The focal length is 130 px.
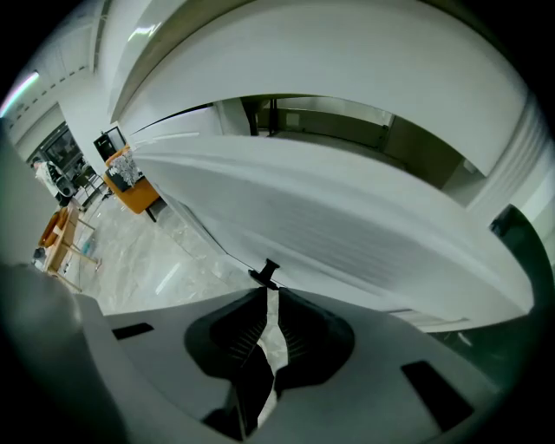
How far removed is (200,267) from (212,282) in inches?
5.01

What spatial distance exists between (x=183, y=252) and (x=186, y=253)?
0.026 metres

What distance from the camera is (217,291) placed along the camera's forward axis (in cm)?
62.1

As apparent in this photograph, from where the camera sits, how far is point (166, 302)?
0.580m

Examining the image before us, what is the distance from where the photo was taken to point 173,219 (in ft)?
3.017

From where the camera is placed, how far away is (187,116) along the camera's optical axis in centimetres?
13.2

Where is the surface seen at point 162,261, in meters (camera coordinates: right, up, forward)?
(-0.788, -0.267, 0.721)

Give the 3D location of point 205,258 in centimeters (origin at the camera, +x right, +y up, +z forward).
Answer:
(-43.6, -22.0, 73.0)

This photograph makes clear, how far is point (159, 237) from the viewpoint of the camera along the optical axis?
0.834 metres

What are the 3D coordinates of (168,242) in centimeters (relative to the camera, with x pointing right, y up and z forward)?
(-79.7, -14.4, 80.5)

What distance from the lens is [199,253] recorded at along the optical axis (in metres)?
0.751

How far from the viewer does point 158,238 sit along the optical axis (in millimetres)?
825

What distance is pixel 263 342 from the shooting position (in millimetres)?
455

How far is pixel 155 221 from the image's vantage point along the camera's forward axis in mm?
927
